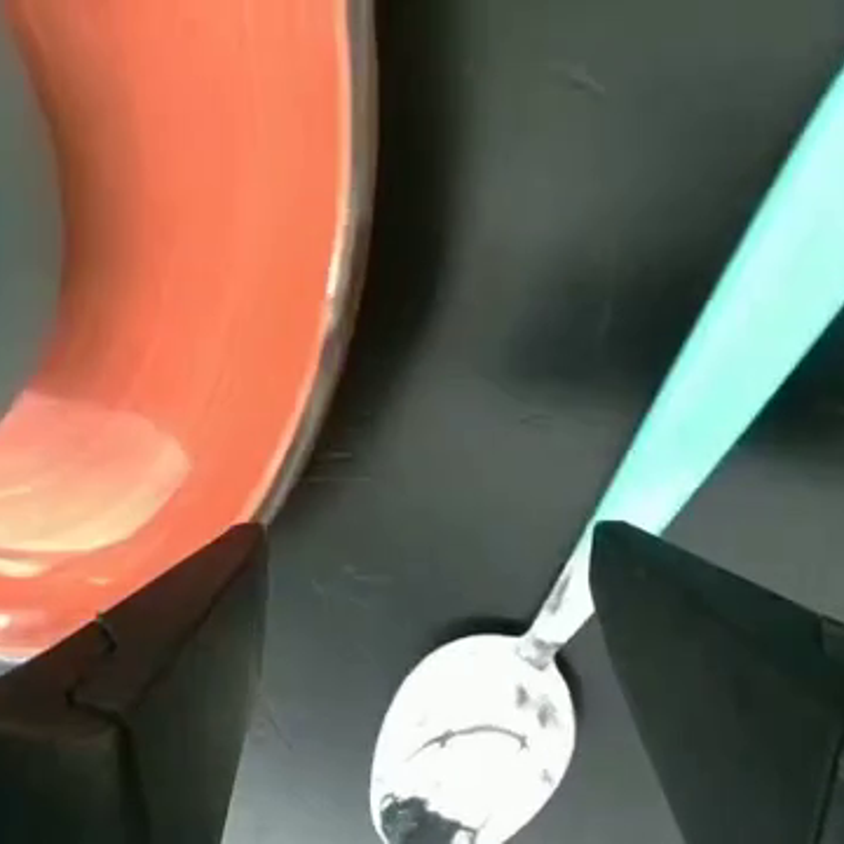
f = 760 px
Name the horizontal side of the spoon @ x=479, y=725, as seen in the picture, where the gripper is. Left.
Which vertical direction in the image should the gripper move in to avoid contact with the spoon @ x=479, y=725? Up.
